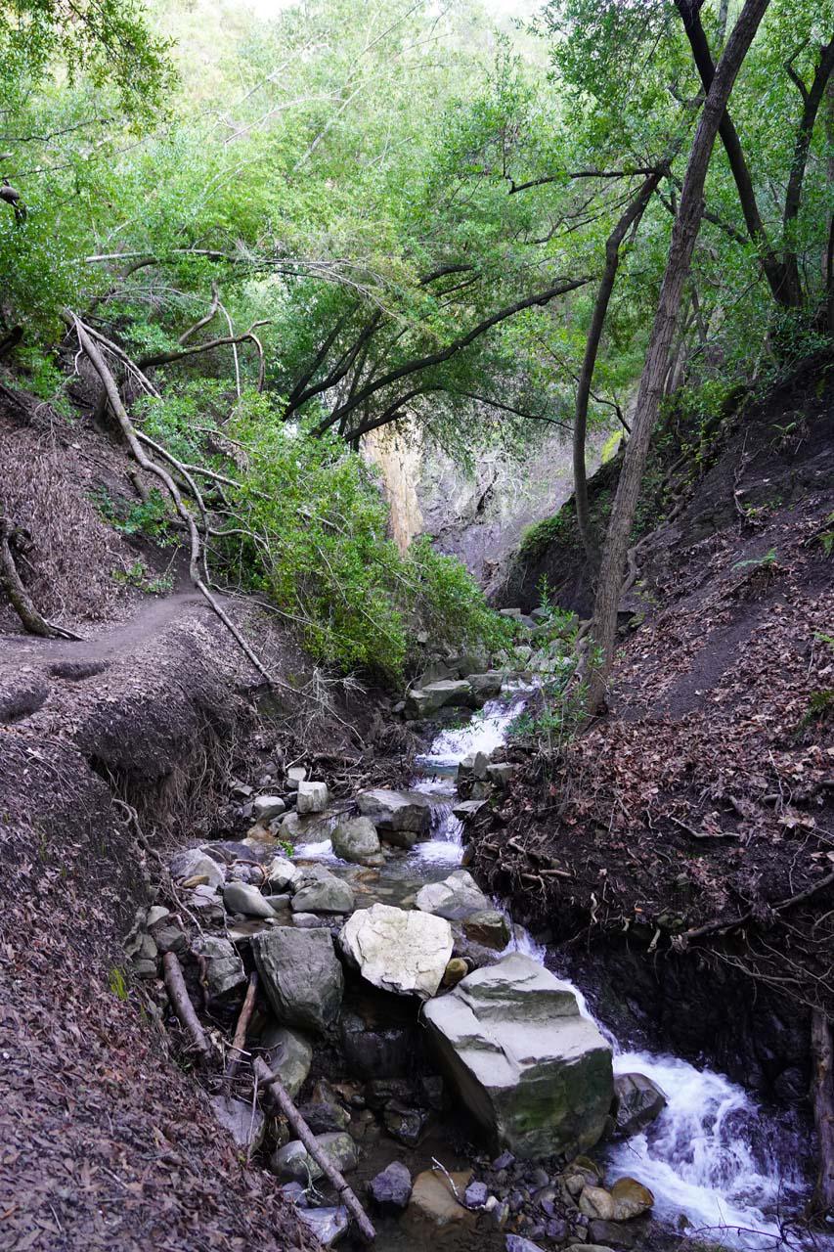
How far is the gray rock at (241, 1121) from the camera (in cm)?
362.9
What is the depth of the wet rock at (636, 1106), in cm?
423.8
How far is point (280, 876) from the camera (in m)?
5.82
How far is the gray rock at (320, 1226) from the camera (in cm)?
336.9
